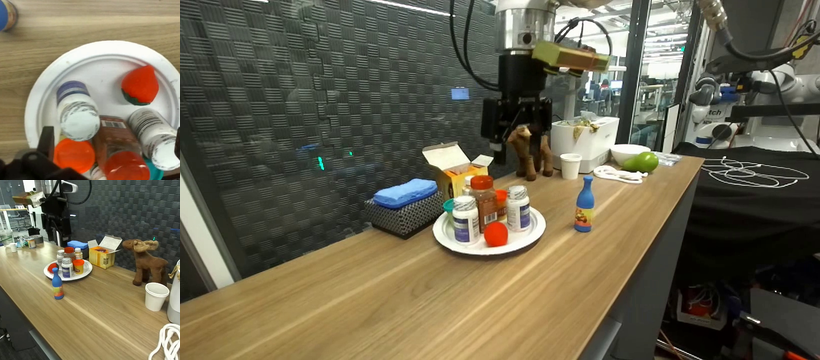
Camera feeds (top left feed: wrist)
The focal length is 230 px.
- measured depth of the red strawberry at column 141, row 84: 0.26 m.
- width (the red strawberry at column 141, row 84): 0.04 m.
